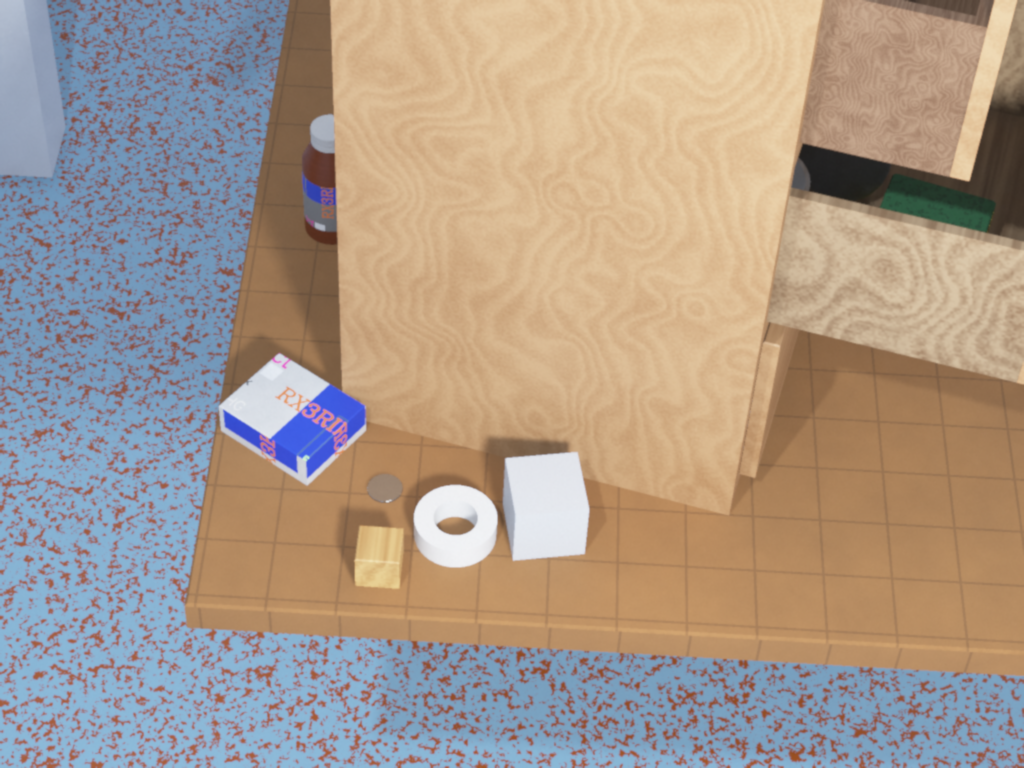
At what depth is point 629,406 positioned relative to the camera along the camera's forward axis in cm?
155.9

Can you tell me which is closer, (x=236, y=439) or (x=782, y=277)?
(x=782, y=277)

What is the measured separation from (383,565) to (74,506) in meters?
1.200

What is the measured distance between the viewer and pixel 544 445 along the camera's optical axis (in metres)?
1.618

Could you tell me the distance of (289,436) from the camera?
1.609 meters

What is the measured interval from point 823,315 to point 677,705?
1.105m

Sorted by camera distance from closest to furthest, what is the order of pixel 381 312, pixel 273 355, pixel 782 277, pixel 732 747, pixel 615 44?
1. pixel 615 44
2. pixel 782 277
3. pixel 381 312
4. pixel 273 355
5. pixel 732 747

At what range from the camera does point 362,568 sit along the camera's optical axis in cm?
154.3

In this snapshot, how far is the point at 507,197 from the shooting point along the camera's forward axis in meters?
1.445

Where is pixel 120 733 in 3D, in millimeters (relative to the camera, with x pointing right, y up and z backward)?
(-434, -387, -2450)

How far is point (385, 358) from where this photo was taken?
5.250ft

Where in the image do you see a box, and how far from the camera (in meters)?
(293, 418), 1.620 meters

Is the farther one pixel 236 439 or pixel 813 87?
pixel 236 439

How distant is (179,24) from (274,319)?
162.8 centimetres

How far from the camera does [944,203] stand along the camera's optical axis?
1.526 m

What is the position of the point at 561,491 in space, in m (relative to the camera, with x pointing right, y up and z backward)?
(0.035, -0.076, -1.556)

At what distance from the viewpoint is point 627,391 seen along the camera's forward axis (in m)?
1.548

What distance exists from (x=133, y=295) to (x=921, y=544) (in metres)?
1.527
